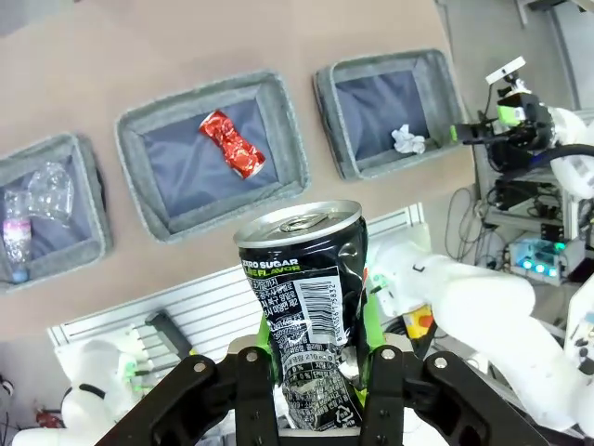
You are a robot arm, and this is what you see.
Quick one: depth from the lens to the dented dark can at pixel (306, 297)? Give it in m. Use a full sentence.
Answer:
The distance from the camera to the dented dark can at pixel (306, 297) is 0.114 m.
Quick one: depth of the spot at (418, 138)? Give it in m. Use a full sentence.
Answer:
The distance from the camera to the spot at (418, 138) is 0.660 m.
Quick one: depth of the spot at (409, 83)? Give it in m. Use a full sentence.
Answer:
The distance from the camera to the spot at (409, 83) is 0.671 m.
